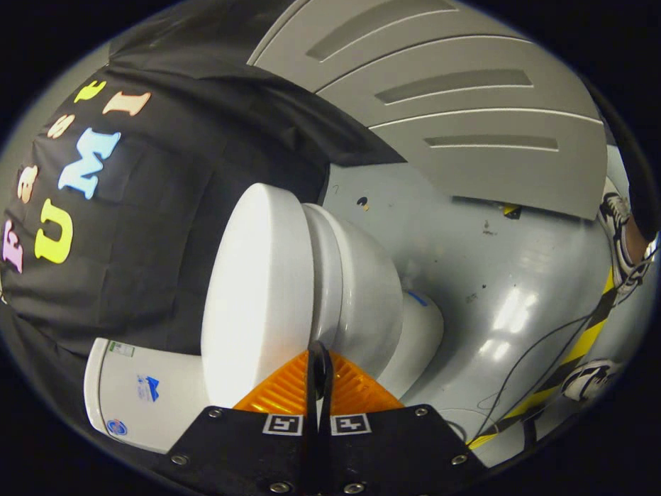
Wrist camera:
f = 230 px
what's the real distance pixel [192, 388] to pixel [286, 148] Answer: 106.1 cm
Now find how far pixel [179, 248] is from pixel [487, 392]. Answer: 111.9 cm
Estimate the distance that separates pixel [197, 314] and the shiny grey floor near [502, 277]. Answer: 110.6 cm
